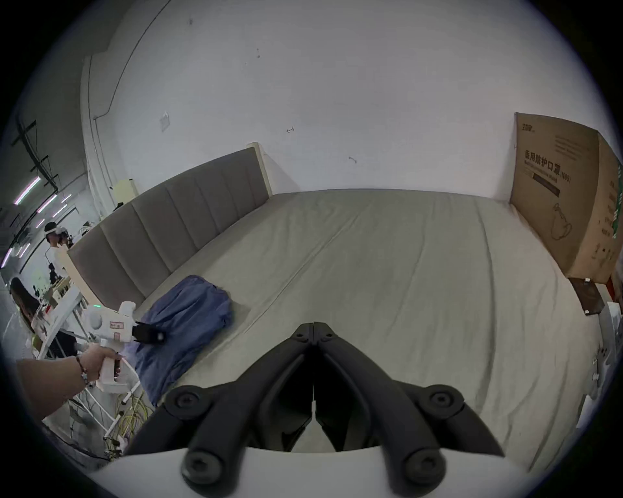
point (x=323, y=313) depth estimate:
37 centimeters
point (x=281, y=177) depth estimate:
115 centimeters
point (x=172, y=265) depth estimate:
64 centimeters
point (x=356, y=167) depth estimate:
92 centimeters
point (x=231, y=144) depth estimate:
112 centimeters
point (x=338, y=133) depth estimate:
84 centimeters
